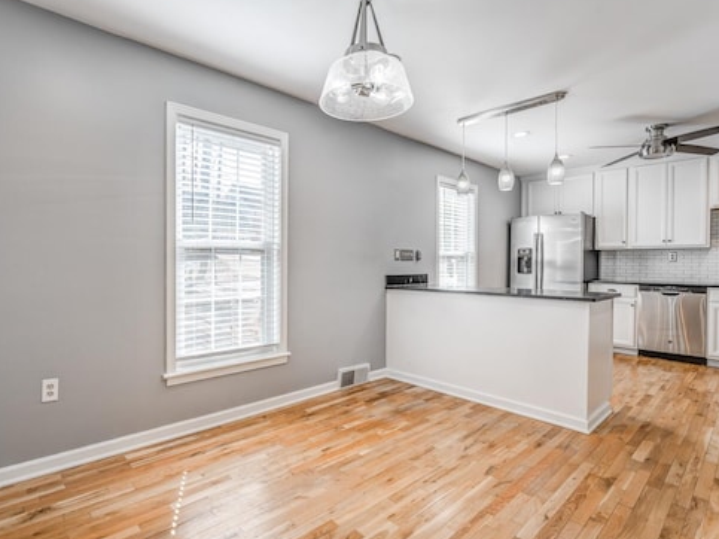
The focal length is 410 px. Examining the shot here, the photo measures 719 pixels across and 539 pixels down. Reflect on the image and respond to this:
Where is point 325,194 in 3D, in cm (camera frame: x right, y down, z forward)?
(-31, -65, 353)

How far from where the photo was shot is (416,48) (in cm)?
264

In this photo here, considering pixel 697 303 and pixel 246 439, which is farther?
pixel 697 303

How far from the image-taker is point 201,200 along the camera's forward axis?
2.74 m

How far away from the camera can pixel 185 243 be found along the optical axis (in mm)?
2671

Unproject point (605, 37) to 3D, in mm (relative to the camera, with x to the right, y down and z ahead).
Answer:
(1449, -1376, 2511)

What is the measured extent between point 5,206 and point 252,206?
144cm

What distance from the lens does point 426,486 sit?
2.18 metres

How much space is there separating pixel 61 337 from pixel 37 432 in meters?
0.52

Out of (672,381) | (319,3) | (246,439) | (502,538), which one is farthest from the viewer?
(672,381)

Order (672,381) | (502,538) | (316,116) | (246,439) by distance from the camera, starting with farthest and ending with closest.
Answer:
(672,381), (316,116), (246,439), (502,538)

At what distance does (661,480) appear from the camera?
231cm

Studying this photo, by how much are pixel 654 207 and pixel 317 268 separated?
4546 mm

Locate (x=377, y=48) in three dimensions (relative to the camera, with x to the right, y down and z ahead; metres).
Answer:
(0.06, -0.83, 1.55)

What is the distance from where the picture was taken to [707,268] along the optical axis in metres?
5.32

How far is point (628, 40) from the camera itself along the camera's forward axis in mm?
2547

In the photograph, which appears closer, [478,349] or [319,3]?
[319,3]

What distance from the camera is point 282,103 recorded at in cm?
322

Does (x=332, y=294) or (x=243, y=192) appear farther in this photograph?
(x=332, y=294)

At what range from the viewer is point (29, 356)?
2.09 metres

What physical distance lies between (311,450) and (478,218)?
3995mm

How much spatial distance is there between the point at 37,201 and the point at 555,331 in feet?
11.2

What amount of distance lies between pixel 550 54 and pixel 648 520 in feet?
8.72
